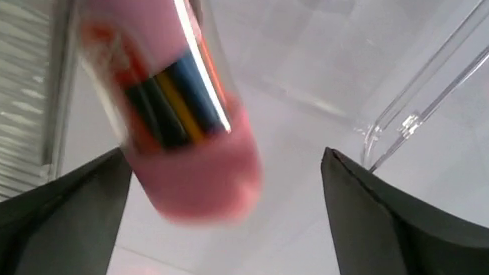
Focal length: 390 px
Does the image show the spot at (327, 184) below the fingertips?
yes

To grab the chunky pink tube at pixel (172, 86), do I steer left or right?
left

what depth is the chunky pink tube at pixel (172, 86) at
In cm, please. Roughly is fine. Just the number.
12

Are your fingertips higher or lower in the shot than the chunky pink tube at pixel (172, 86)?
lower

